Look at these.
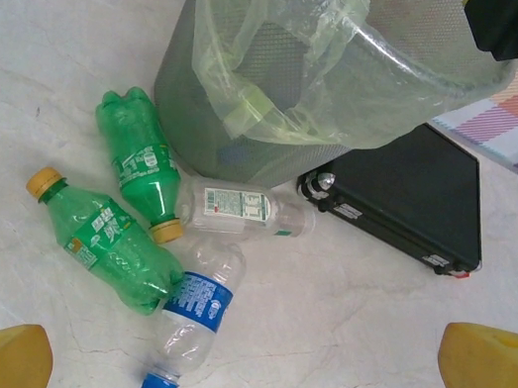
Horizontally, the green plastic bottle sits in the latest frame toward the left.
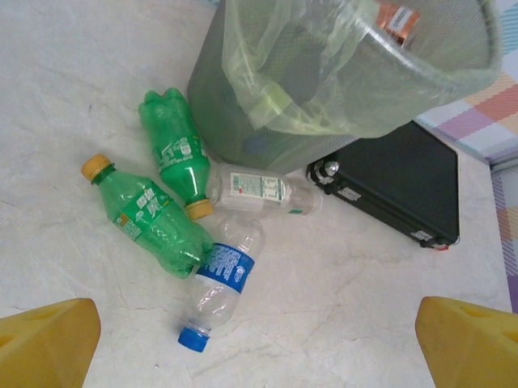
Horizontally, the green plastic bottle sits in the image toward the left.
